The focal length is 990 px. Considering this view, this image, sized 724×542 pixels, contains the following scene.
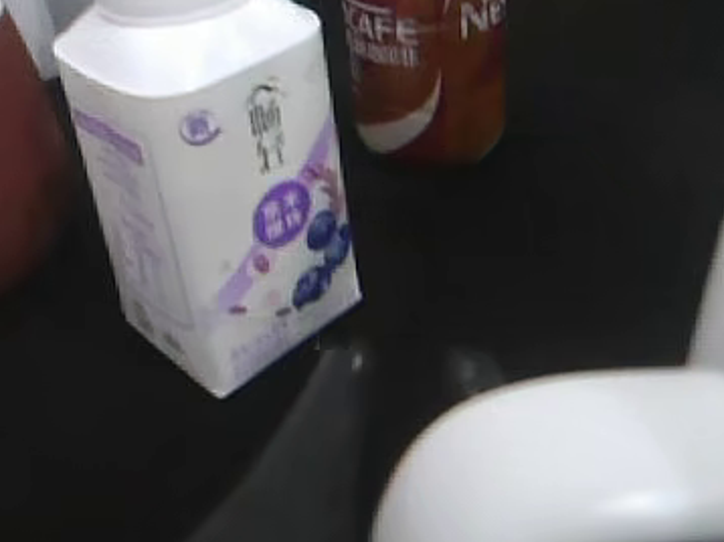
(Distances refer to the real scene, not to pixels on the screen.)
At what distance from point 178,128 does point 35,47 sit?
0.229 meters

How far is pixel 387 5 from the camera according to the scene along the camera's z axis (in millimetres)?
319

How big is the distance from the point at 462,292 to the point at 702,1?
0.229 meters

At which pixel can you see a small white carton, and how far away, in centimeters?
(215, 148), 23.6 centimeters

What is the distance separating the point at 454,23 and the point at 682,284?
0.110m

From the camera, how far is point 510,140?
359 millimetres

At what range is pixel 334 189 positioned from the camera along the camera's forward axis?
27.1 cm

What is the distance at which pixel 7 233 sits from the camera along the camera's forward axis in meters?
0.301

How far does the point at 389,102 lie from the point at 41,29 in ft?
0.582

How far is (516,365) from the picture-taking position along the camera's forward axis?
0.268m

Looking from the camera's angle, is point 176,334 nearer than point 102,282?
Yes

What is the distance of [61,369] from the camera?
284 millimetres

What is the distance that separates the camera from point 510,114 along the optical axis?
1.226ft

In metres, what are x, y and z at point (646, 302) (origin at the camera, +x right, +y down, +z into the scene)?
(0.080, 0.009, 0.284)

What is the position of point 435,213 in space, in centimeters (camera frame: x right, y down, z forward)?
(2.4, -1.9, 32.7)

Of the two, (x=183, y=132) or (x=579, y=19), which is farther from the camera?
(x=579, y=19)

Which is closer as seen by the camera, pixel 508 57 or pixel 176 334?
pixel 176 334

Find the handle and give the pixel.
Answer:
(595, 482)

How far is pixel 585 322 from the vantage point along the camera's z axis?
0.279 m
